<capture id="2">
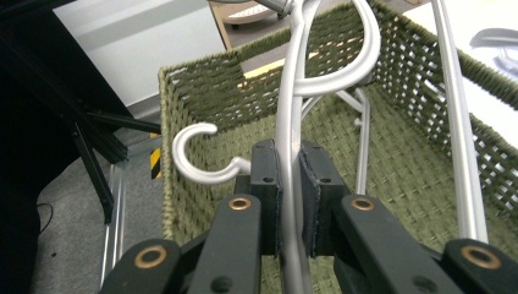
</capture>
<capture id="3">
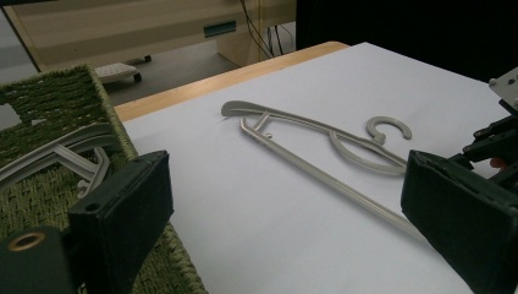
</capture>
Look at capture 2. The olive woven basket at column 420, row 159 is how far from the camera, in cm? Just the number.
28.0
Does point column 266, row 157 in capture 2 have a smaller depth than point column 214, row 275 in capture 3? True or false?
true
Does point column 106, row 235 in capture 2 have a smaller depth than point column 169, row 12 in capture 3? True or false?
true
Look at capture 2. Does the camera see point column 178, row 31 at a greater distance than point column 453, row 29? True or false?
true
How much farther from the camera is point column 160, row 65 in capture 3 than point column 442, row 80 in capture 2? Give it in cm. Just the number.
176.5
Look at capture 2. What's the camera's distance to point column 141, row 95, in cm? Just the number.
139.8
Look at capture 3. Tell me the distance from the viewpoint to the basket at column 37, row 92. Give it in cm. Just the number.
28.6
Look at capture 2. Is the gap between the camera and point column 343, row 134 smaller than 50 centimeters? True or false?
true
